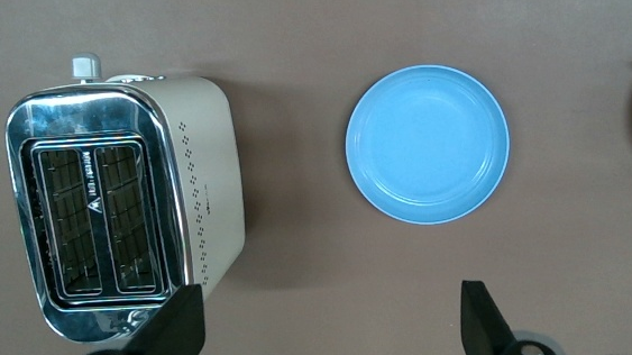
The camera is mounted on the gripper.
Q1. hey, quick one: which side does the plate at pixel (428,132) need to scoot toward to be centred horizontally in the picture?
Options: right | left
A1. left

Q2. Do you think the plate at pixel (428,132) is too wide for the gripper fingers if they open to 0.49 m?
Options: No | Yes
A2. No

